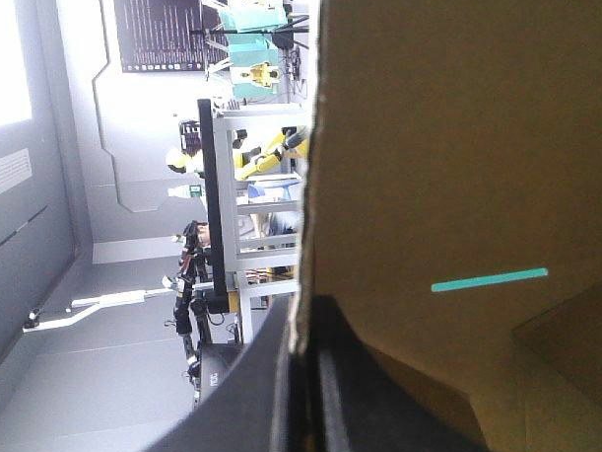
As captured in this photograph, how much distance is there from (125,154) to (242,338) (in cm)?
353.6

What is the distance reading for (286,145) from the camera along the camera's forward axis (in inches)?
124.49

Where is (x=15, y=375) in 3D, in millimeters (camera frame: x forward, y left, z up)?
(3671, 2099, -1096)

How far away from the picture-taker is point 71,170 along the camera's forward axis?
16.361ft

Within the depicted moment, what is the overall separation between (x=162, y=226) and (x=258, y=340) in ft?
17.98

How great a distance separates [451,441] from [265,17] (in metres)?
3.12

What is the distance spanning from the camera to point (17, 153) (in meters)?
4.14

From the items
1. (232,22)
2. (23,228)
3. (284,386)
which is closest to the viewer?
(284,386)

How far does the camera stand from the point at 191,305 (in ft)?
6.57

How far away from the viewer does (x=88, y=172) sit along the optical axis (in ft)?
16.57

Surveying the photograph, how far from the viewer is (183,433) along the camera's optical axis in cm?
6.6

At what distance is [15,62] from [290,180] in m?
2.58

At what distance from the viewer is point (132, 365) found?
3833 mm

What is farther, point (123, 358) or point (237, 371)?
point (123, 358)

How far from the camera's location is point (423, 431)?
0.07 metres

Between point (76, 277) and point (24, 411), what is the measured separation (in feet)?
5.98

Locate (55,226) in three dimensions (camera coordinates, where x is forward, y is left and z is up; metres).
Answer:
(4.788, 2.388, -0.002)

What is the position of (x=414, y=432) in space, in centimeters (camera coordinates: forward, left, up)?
(6.6, -1.5, -2.7)

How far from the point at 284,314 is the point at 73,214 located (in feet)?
18.16

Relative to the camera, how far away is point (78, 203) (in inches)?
200.66

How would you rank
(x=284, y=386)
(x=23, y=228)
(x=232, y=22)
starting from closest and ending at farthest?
(x=284, y=386) → (x=232, y=22) → (x=23, y=228)

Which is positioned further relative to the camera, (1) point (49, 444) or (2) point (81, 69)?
(2) point (81, 69)

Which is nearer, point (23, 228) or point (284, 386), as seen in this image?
point (284, 386)
